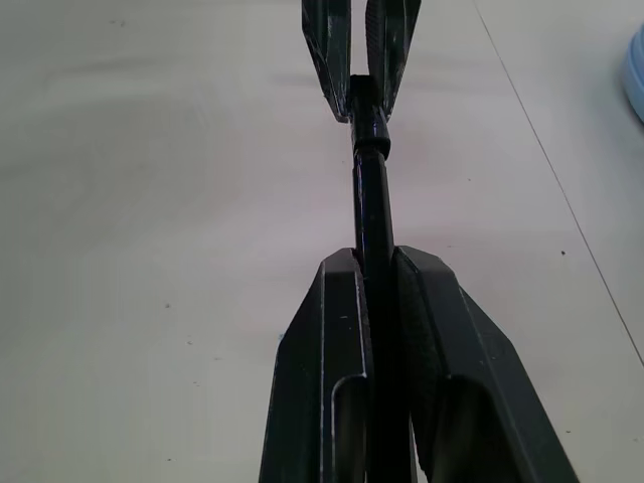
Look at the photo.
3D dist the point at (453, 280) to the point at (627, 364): 236 mm
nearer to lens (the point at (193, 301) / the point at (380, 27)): the point at (380, 27)
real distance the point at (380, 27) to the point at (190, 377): 166 mm
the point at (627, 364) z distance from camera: 234 mm
